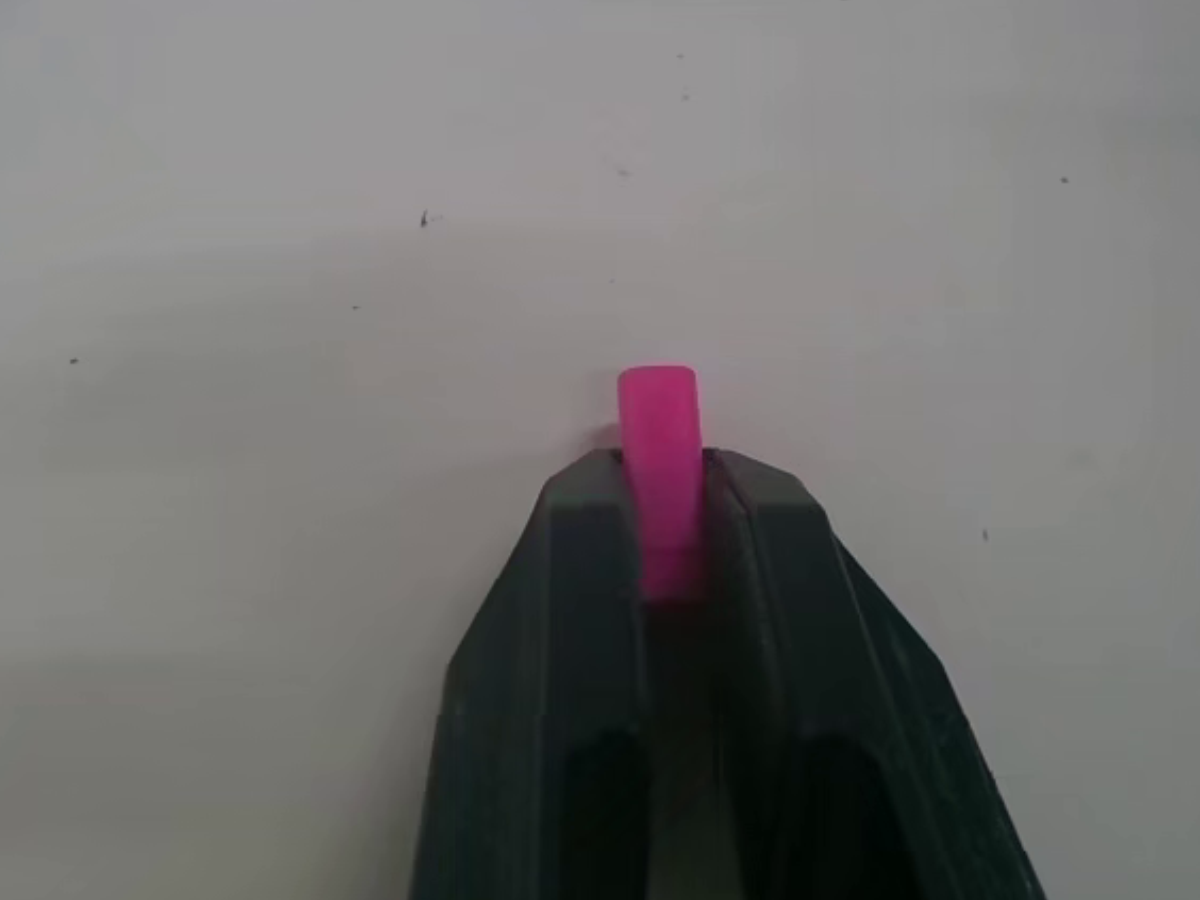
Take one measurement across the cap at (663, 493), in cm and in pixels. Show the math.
Real size ≈ 2.6 cm
Endpoints: (656, 367), (669, 601)
Size in the image = √((669 - 656)² + (601 - 367)²) = 234 px
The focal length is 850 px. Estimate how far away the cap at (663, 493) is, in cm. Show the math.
Depth = focal length · real size / size in the image = 850 · 2.6 / 234 = 9.4 cm
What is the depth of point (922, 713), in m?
0.06
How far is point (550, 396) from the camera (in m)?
0.11
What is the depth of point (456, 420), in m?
0.11
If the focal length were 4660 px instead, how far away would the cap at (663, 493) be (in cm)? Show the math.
Depth = focal length · real size / size in the image = 4660 · 2.6 / 234 = 51.8 cm
